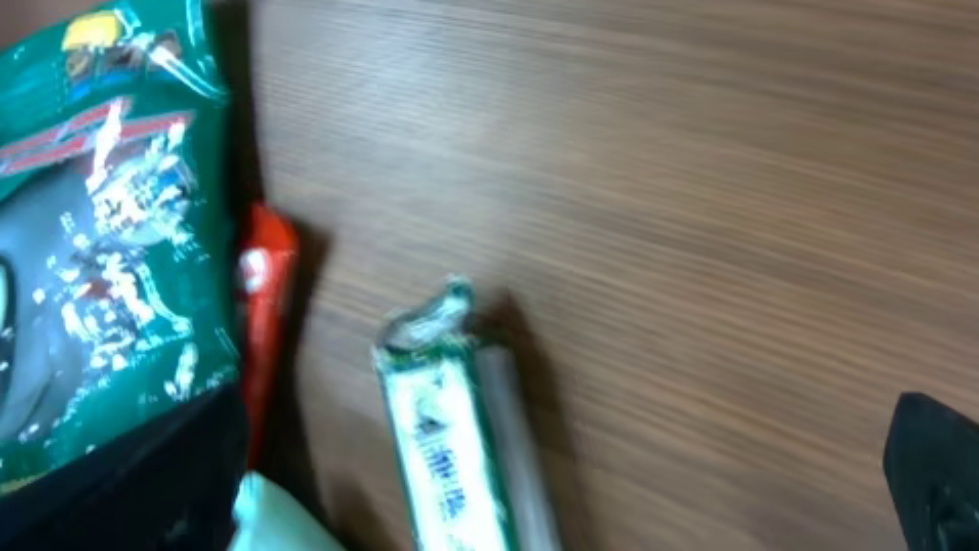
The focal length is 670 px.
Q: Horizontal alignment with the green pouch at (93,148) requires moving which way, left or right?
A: Left
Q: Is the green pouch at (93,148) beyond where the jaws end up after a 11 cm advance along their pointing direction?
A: Yep
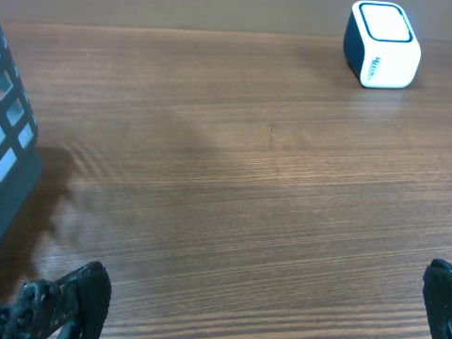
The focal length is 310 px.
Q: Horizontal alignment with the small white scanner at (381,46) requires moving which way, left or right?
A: Right
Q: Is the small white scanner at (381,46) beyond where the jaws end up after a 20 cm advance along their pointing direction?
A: Yep
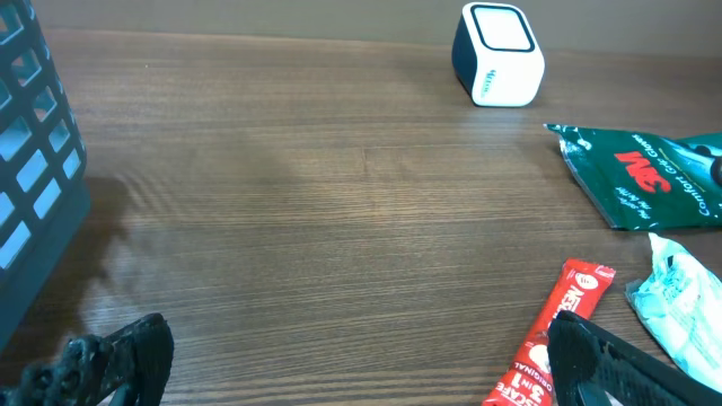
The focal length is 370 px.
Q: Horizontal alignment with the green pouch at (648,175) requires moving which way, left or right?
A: Right
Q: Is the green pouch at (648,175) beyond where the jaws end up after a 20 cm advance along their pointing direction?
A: Yep
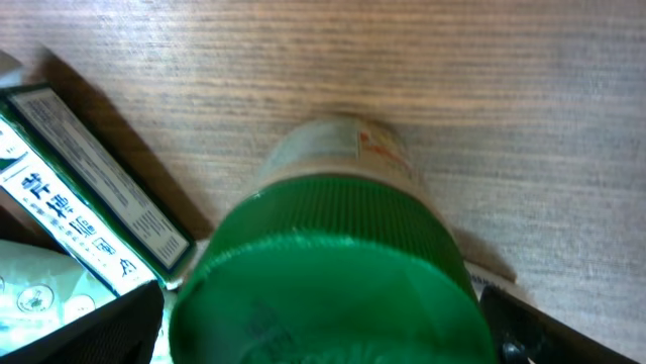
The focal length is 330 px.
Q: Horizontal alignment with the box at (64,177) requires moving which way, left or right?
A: Left
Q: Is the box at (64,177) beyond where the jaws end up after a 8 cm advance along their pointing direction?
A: Nope
